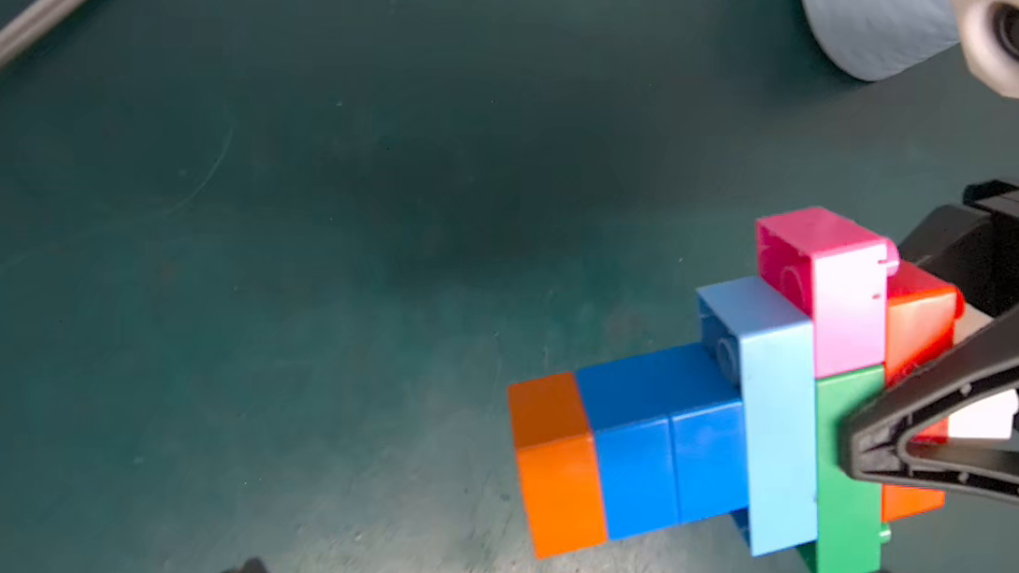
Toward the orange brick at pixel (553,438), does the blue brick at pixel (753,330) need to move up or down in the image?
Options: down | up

down

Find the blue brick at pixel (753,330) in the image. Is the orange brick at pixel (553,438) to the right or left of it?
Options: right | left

left

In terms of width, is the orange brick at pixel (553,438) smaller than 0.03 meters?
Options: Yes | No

Yes

